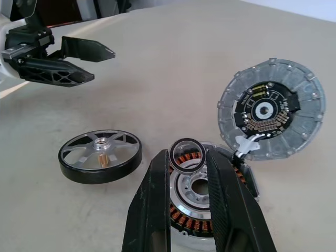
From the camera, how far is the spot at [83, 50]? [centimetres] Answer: 27.7 centimetres
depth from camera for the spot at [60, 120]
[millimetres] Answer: 316 millimetres
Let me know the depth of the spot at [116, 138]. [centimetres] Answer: 23.8 centimetres
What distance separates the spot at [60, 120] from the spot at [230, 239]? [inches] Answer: 12.4 inches
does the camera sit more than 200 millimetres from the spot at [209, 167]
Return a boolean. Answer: False
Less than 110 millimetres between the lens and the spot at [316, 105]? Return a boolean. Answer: False
